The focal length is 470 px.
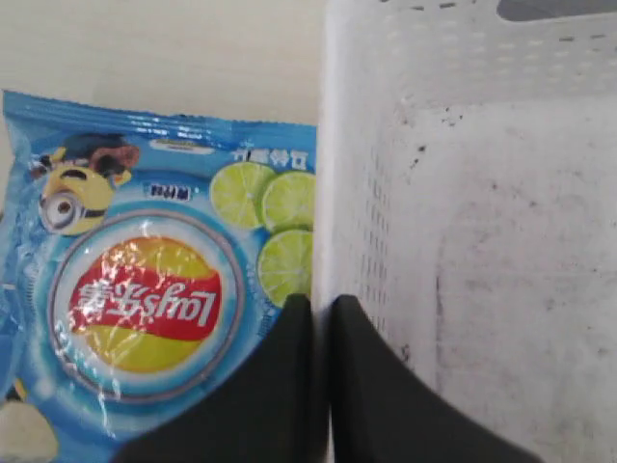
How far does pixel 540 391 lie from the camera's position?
0.565 ft

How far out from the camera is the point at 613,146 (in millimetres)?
178

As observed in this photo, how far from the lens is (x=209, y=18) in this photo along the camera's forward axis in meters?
0.209

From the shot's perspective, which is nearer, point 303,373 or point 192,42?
point 303,373

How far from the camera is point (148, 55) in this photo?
0.204 meters

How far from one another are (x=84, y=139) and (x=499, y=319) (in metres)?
0.157

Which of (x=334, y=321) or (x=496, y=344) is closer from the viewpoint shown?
(x=334, y=321)

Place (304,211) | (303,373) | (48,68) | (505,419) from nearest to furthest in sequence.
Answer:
(303,373) < (304,211) < (505,419) < (48,68)

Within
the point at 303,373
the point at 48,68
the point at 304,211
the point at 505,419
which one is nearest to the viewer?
the point at 303,373

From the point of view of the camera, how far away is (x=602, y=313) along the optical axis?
0.564 ft

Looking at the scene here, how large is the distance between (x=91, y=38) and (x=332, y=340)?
176 millimetres

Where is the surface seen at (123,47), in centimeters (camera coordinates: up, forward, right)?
(7.1, 20.5, -7.8)

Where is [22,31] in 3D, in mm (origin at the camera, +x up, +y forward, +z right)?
(78, 205, -122)

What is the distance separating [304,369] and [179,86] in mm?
152

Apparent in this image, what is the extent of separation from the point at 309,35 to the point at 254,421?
178mm

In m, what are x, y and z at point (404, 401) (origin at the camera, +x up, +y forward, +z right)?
(-0.028, 0.071, 0.014)

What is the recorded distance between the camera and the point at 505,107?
18.7 centimetres

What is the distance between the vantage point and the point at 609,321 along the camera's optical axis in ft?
0.561

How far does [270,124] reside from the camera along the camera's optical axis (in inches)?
6.01

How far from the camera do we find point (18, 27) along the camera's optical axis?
0.205 metres

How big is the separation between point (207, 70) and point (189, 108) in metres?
0.019
